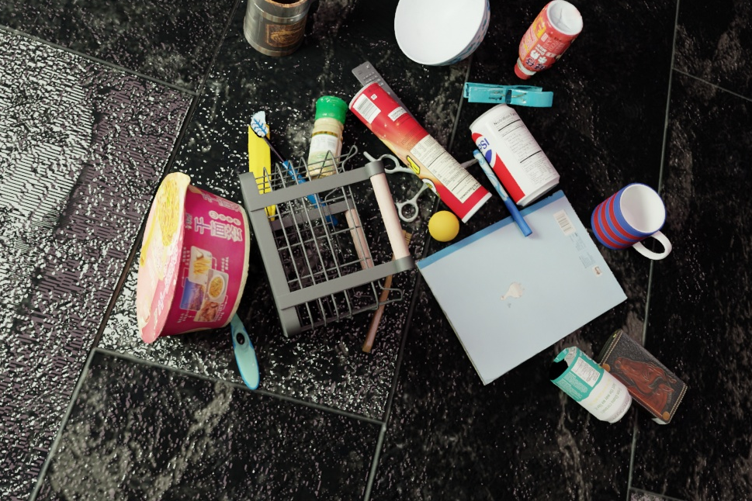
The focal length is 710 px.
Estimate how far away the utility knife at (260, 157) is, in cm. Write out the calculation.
Edge pixels: (258, 111), (268, 216)
Physical size parallel to the image plane: about 13.2 cm
Size in pixels = sqrt((268 - 258)^2 + (216 - 111)^2) = 105 px
Distance = focal length * physical size / size in pixels = 710 * 13.2 / 105 = 89.3 cm
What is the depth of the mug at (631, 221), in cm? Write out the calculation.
Edge pixels: (590, 221), (665, 221)
Physical size parallel to the image plane: about 10.4 cm
Size in pixels = 665 - 590 = 75 px
Distance = focal length * physical size / size in pixels = 710 * 10.4 / 75 = 98.5 cm
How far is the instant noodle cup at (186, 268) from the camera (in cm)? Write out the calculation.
Edge pixels: (171, 173), (155, 340)
Physical size parallel to the image plane: about 18.0 cm
Size in pixels = sqrt((171 - 155)^2 + (340 - 173)^2) = 168 px
Distance = focal length * physical size / size in pixels = 710 * 18.0 / 168 = 76.1 cm
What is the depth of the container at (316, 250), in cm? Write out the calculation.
Edge pixels: (242, 173), (291, 336)
Physical size parallel to the image plane: about 18.3 cm
Size in pixels = sqrt((291 - 242)^2 + (336 - 173)^2) = 170 px
Distance = focal length * physical size / size in pixels = 710 * 18.3 / 170 = 76.4 cm
